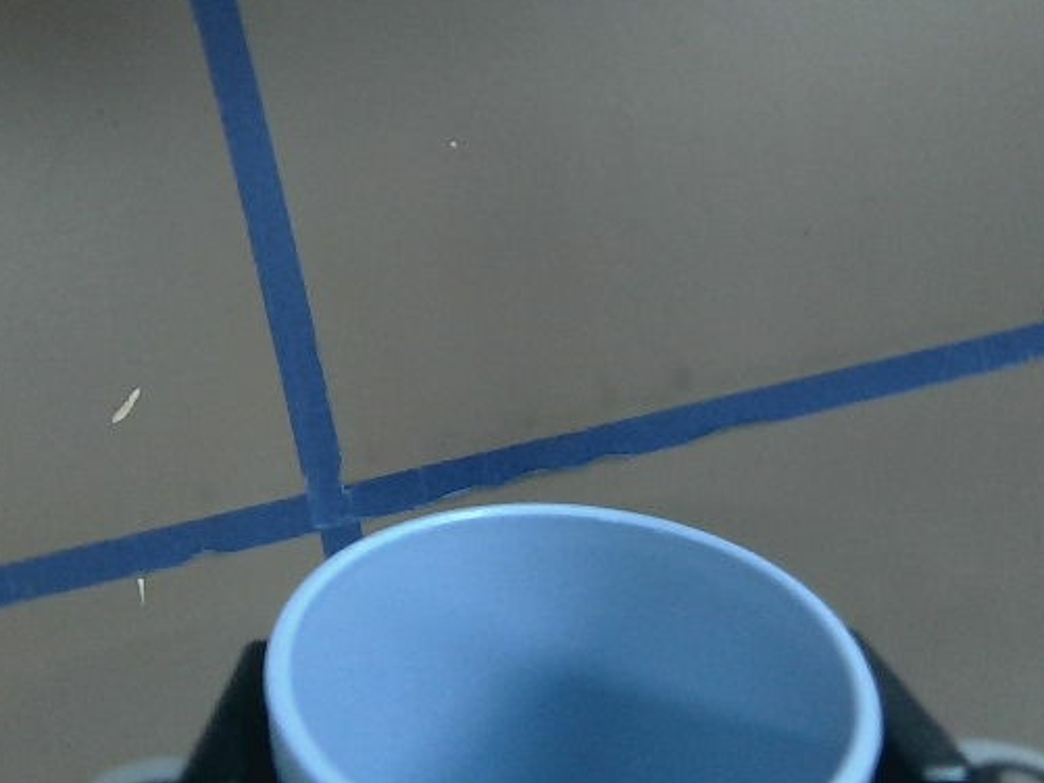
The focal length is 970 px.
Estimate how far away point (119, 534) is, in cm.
22.7
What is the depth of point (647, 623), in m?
0.160
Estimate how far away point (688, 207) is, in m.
0.244
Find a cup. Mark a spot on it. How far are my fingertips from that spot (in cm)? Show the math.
Where the fingertips would meet: pixel (547, 669), depth ≈ 16.0 cm
Cup: pixel (524, 661), depth ≈ 16.1 cm
Ahead = object depth − fingertip depth = 16.1 − 16.0 = 0.1 cm
Right of the fingertips ≈ -0.4 cm
Down from the fingertips ≈ -0.1 cm
Distance = √(ahead² + right² + down²) = √(0.1² + (-0.4)² + (-0.1)²) = 0.4 cm
